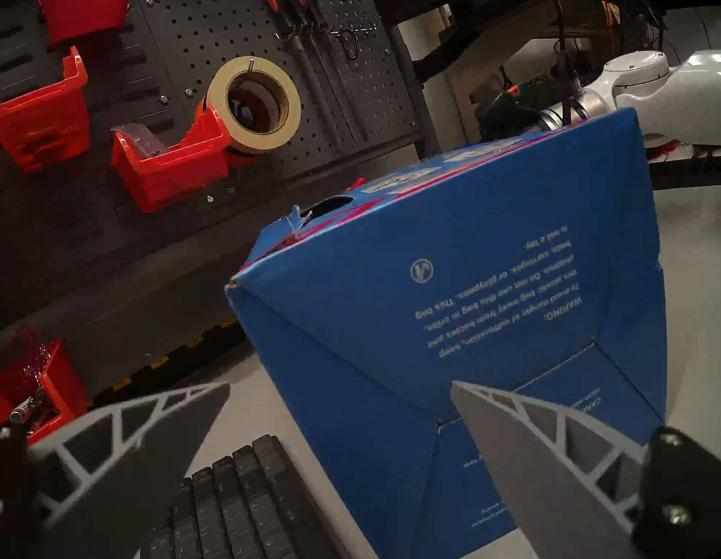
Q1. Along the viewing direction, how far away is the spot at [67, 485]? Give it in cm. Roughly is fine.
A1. About 6 centimetres

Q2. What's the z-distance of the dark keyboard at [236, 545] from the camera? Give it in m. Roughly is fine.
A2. About 0.20 metres

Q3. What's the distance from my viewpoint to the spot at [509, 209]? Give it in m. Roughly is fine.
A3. About 0.14 metres

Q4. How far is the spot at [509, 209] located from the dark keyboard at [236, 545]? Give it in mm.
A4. About 242 millimetres

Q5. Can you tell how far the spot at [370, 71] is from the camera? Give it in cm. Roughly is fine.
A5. About 67 centimetres

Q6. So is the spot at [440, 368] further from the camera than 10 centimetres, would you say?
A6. Yes

